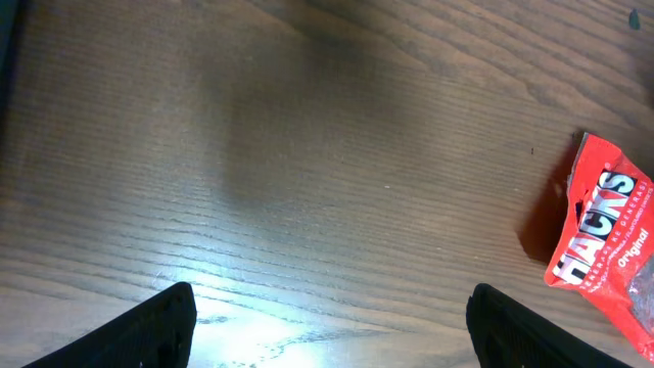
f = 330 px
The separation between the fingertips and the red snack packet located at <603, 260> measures 0.23 meters.
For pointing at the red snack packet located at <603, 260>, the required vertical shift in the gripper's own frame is down.
